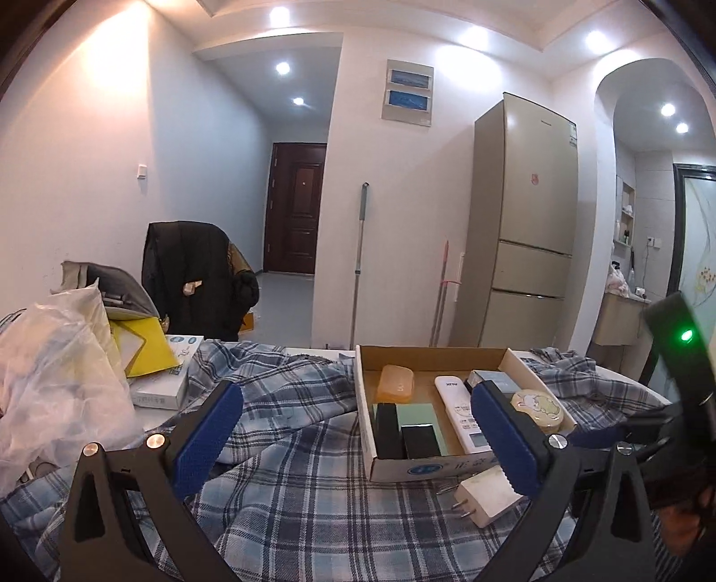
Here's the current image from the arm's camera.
<question>The orange case at column 396, row 383 is how far from the camera?</question>
<answer>About 32.0 cm</answer>
<question>The white remote at column 461, row 412 is how far from the camera?</question>
<answer>About 27.8 cm</answer>
<question>The surface at column 501, row 388 is how far from the camera?</question>
<answer>About 28.7 cm</answer>
<question>The white plug adapter at column 486, row 495 is how far from the camera?</question>
<answer>About 16.5 cm</answer>
<question>The shallow cardboard box at column 452, row 356 is how far from the camera?</question>
<answer>About 37.3 cm</answer>
<question>The black coat at column 197, row 278 is how far from the camera?</question>
<answer>About 120.4 cm</answer>
